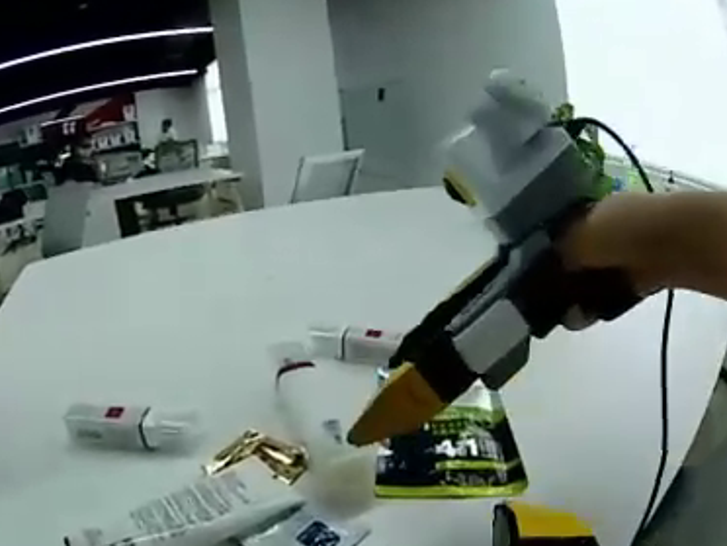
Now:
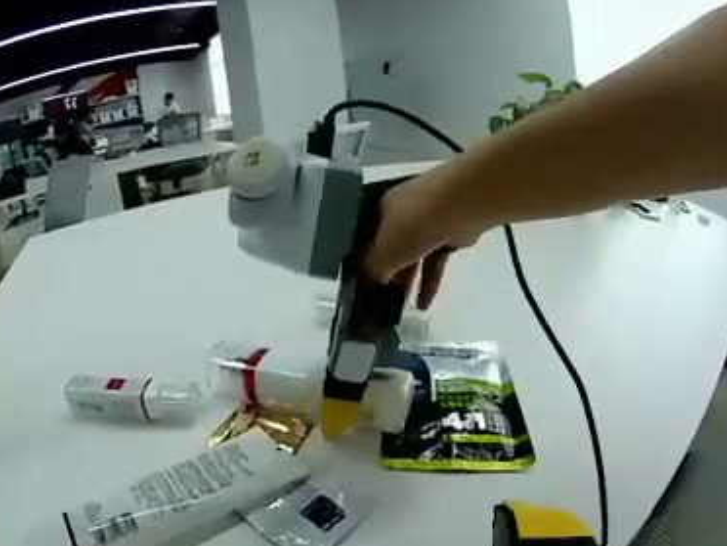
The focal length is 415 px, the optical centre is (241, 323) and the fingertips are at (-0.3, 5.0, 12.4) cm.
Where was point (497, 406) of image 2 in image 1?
[489, 432]
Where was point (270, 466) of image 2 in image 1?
[267, 494]
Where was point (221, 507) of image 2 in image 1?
[219, 533]
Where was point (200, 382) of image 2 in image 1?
[198, 411]
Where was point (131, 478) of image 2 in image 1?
[131, 505]
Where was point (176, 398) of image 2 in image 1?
[175, 427]
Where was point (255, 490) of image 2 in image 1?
[251, 516]
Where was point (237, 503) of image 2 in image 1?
[234, 530]
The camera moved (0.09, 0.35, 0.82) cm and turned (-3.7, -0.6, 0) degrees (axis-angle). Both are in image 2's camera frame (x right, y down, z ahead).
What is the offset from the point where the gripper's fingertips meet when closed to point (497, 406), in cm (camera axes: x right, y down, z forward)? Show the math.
In image 1: (489, 432)
Lens distortion: too large to triangulate
Depth by eye ≈ 28.4 cm
Right of the camera ≈ 20.7 cm
Down from the camera ≈ 6.7 cm
Offset = (right, down, depth) − fingertips = (20.7, 6.7, 28.4) − (-0.3, 5.0, 12.4) = (21.0, 1.7, 16.0) cm
Would the fingertips close on that exact spot? no
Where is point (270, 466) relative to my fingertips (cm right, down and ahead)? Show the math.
In image 1: (267, 494)
Lens distortion: small
Corrected for the turn = (267, 494) rotated by (3.7, 0.6, 0) degrees = (271, 464)
Disparity in y = 464 − 466 = -2 px, too small to triangulate
Depth by eye ≈ 26.5 cm
Right of the camera ≈ 1.9 cm
Down from the camera ≈ 9.6 cm
Offset = (right, down, depth) − fingertips = (1.9, 9.6, 26.5) − (-0.3, 5.0, 12.4) = (2.2, 4.6, 14.1) cm
Would the fingertips close on that exact spot? no
